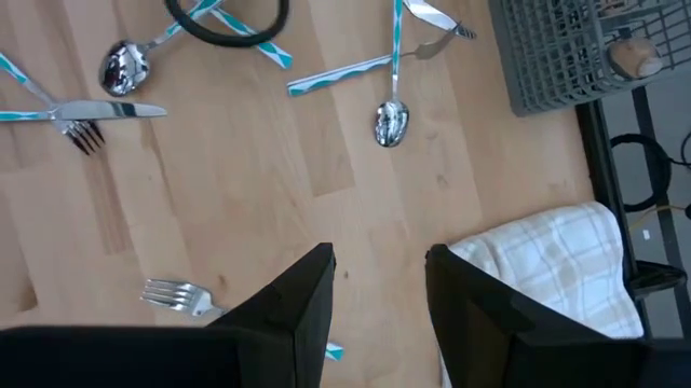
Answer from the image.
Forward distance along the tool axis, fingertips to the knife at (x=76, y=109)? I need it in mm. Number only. 247
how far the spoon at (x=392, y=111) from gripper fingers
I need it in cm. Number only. 29.3
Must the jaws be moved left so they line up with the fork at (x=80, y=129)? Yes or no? yes
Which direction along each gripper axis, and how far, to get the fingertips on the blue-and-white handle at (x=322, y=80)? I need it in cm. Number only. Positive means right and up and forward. [-3.8, 4.1, 29.2]
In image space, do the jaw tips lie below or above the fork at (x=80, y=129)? below
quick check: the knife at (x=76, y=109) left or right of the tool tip left
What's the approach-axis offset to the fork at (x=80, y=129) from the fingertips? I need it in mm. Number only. 239
